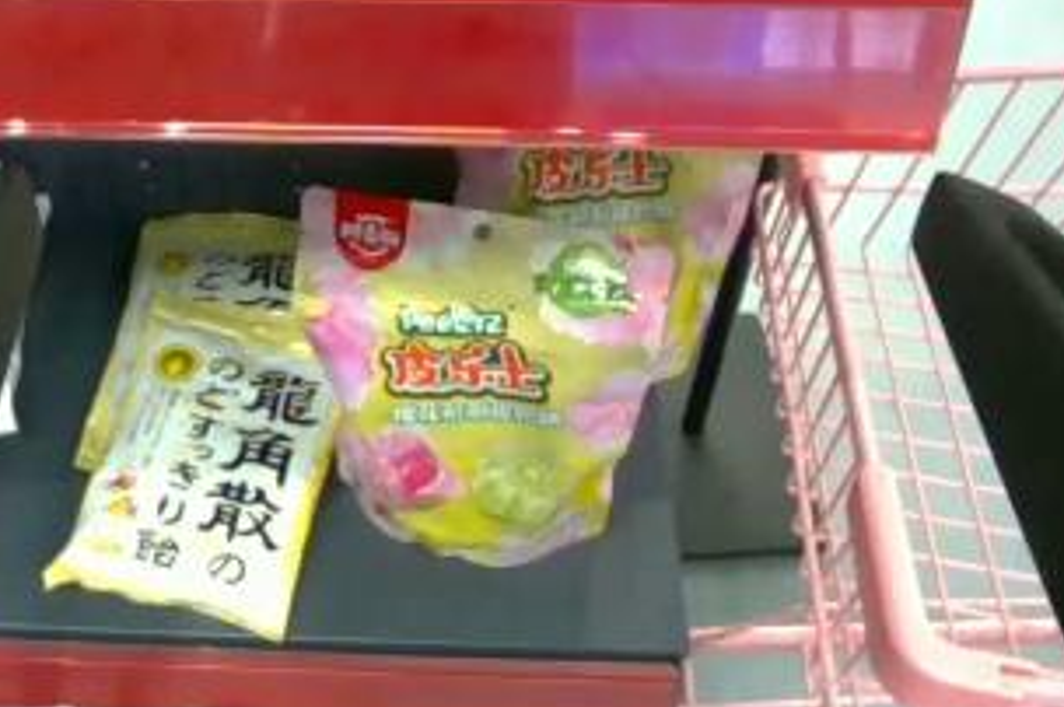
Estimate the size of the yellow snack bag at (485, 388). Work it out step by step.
Real span ≈ 15.4 cm
Opposite edges: (318, 363), (640, 411)
Span in pixels = √((640 - 318)² + (411 - 363)²) = 326 px
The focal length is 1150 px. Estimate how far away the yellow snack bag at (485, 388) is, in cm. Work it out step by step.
Depth = focal length · real span / span in pixels = 1150 · 15.4 / 326 = 54.3 cm
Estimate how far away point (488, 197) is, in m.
0.649
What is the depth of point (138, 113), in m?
0.282
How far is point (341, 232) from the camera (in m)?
0.534
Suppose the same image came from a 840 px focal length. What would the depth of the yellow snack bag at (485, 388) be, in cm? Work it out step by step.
Depth = focal length · real span / span in pixels = 840 · 15.4 / 326 = 39.7 cm
